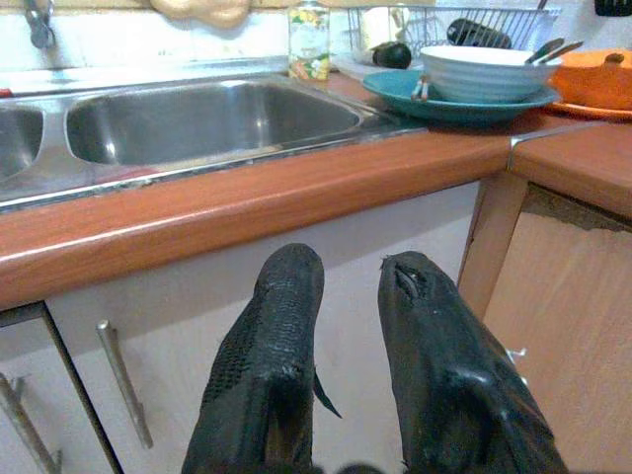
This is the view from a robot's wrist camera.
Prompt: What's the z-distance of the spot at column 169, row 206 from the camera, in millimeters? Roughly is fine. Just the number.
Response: 281

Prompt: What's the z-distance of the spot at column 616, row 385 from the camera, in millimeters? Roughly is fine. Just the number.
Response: 419

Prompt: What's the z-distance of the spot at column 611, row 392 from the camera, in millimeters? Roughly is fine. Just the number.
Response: 426

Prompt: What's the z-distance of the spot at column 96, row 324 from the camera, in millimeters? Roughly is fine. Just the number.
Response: 290

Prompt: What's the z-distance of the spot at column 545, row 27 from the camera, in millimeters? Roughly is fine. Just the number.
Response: 767

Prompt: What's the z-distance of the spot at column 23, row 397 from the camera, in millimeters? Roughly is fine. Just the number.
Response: 281

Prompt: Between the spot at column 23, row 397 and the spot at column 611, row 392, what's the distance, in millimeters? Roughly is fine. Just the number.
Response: 544

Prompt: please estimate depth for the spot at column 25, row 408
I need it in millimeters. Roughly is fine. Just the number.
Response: 286

